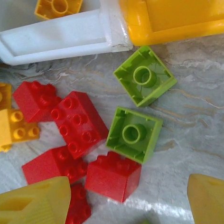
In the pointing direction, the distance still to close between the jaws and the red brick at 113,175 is 26 mm.
